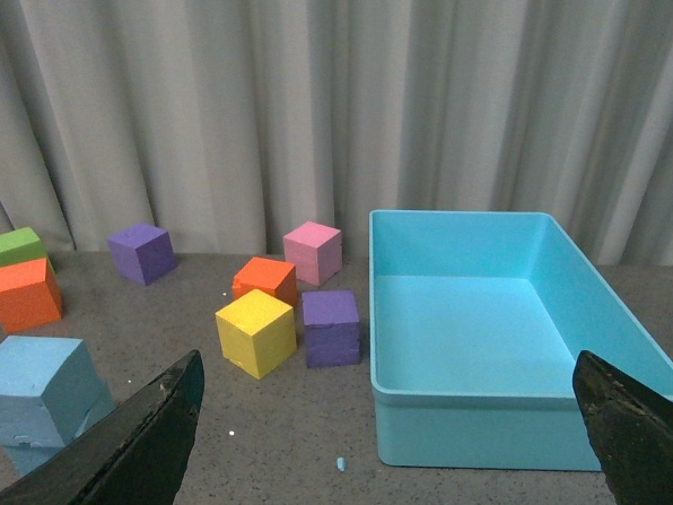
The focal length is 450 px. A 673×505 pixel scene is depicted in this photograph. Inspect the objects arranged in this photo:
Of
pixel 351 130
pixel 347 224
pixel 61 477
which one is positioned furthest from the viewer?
pixel 347 224

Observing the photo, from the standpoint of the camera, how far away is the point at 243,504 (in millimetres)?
353

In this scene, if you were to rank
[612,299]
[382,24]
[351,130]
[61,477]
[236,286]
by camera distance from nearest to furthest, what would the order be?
[61,477] < [612,299] < [236,286] < [382,24] < [351,130]

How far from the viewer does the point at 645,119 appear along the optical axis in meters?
0.608

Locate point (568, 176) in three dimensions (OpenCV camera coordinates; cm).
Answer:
(33.8, -11.0, 64.8)

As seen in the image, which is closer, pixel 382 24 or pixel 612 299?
pixel 612 299

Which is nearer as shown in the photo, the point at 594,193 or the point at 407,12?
the point at 407,12

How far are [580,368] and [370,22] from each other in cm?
58.4

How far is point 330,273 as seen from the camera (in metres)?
0.650

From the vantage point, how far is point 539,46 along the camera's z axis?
59.9 cm

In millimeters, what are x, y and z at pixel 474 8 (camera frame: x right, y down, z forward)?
(177, -312, 574)

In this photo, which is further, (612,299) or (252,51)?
(252,51)

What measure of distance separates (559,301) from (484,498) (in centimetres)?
27.3

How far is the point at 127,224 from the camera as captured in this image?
68.6 centimetres

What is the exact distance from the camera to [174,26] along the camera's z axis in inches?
21.90

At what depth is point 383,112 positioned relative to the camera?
0.625 meters

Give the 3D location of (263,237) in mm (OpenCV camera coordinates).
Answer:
(-116, -23, 720)

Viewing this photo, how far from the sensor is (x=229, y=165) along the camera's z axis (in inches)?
25.24

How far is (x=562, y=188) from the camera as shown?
659 mm

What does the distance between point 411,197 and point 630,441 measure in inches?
24.47

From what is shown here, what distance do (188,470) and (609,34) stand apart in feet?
2.202

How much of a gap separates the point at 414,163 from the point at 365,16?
0.680ft

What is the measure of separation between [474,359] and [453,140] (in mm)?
334
